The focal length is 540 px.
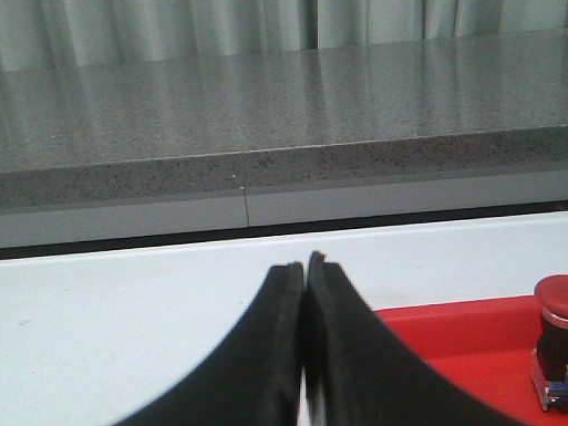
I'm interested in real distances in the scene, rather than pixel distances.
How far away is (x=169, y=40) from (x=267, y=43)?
19.1cm

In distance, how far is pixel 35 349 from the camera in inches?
17.76

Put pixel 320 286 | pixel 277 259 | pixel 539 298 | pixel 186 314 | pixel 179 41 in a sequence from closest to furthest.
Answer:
pixel 320 286, pixel 539 298, pixel 186 314, pixel 277 259, pixel 179 41

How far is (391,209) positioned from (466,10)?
2.083ft

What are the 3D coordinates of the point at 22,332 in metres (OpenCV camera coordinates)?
(-0.217, 0.099, 0.473)

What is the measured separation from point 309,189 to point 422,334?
22.1 centimetres

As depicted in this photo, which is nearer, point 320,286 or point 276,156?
point 320,286

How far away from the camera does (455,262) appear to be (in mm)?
503

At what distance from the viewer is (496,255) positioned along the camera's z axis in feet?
1.663

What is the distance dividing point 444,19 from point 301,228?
0.658 meters

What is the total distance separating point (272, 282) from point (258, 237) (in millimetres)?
487

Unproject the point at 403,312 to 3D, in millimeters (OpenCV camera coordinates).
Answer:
(86, 71, 393)

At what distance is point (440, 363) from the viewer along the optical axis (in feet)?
1.262

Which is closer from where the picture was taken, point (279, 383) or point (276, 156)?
point (279, 383)

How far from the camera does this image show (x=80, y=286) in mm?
529

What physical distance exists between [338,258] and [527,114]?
0.840ft

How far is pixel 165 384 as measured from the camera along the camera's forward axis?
15.72 inches

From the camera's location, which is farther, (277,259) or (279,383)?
(277,259)

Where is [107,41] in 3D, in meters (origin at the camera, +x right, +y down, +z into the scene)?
(-0.348, -0.340, 1.073)

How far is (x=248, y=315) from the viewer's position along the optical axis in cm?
9.8

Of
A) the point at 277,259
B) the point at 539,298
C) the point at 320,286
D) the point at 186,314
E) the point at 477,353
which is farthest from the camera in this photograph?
the point at 277,259

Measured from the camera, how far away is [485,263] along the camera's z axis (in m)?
0.496

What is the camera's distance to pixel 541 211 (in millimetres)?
579
